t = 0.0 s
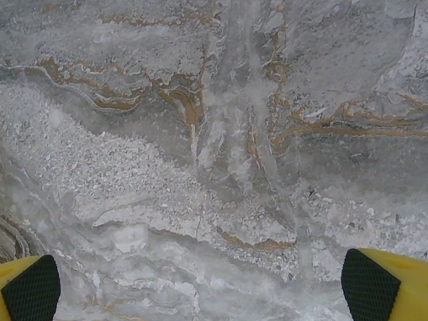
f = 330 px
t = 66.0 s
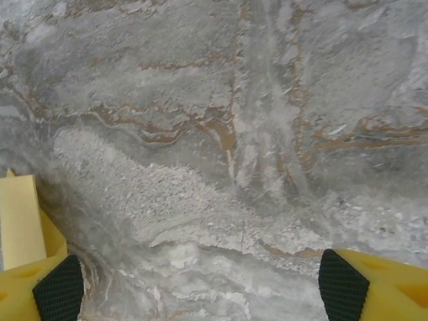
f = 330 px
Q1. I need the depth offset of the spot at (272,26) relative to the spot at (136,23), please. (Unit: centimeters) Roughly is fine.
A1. -4 cm

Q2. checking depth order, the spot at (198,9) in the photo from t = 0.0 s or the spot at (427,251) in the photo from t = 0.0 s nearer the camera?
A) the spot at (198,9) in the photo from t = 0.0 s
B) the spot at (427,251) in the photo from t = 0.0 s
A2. B

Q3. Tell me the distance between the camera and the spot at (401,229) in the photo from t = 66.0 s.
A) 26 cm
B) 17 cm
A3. B

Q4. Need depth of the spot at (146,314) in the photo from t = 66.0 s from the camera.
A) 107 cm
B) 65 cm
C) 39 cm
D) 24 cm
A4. D

